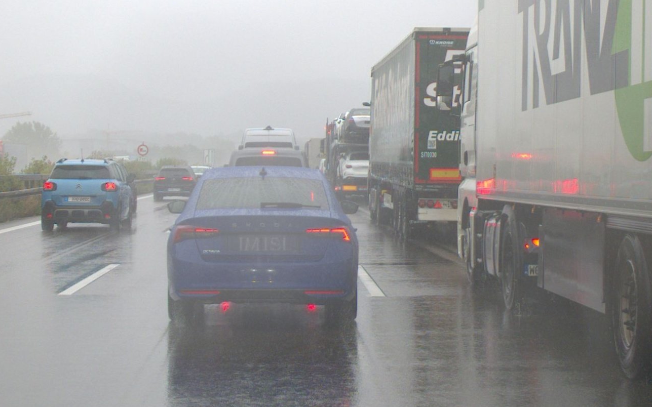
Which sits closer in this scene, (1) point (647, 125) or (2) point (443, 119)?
(1) point (647, 125)

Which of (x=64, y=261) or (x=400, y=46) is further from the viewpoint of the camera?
(x=64, y=261)

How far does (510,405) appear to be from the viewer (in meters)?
31.0

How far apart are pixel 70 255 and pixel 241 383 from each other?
74.7 ft

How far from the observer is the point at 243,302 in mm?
14966

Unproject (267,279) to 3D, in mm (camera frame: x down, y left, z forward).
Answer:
(652, 507, 14932)

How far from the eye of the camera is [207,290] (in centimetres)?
1490

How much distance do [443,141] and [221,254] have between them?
16506mm

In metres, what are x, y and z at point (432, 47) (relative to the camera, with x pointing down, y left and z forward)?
(-2.75, -1.88, 30.80)

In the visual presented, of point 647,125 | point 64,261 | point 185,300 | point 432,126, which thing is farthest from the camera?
point 64,261

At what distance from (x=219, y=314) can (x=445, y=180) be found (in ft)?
54.3

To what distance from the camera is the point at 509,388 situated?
30877 millimetres

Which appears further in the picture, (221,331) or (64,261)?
(64,261)

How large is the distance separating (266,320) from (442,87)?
16630mm

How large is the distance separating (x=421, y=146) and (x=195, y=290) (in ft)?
54.3

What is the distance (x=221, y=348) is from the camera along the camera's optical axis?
1490cm

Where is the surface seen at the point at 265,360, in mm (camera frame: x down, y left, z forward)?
(1338, 523, 14883)

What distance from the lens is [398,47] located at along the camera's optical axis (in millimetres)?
31134

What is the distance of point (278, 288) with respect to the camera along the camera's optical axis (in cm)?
1489

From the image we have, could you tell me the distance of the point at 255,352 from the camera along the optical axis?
14877 millimetres

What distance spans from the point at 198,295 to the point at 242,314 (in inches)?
16.5

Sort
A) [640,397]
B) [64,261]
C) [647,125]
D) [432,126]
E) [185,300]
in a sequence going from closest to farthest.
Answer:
[640,397] < [647,125] < [185,300] < [432,126] < [64,261]

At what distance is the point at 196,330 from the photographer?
1540 centimetres
